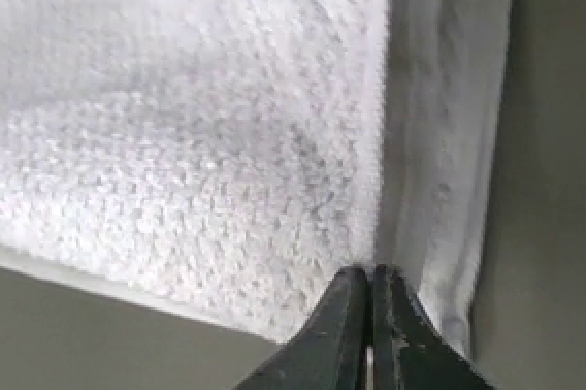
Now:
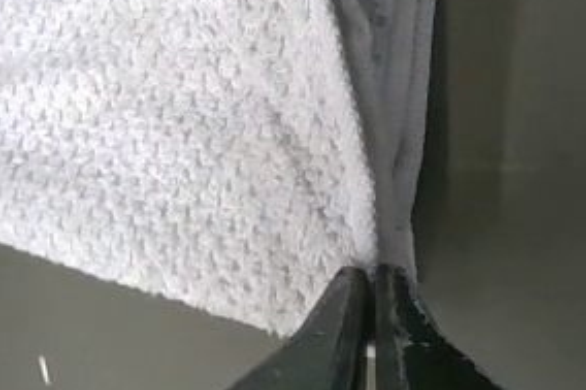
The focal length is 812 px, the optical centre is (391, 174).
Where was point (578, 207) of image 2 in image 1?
out of view
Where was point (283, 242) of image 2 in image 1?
moved
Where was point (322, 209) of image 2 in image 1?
moved
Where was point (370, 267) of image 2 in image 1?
on the gripper
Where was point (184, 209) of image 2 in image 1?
moved
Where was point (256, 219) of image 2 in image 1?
moved
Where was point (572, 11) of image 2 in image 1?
out of view
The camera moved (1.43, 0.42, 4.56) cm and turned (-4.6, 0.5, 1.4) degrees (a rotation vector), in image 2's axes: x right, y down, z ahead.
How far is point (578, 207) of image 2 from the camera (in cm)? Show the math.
In image 1: out of view, so can't triangulate
Estimated depth ≈ 14.8 cm
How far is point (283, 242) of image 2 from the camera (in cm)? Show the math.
In image 1: it moved, so can't triangulate
Estimated depth ≈ 15.4 cm
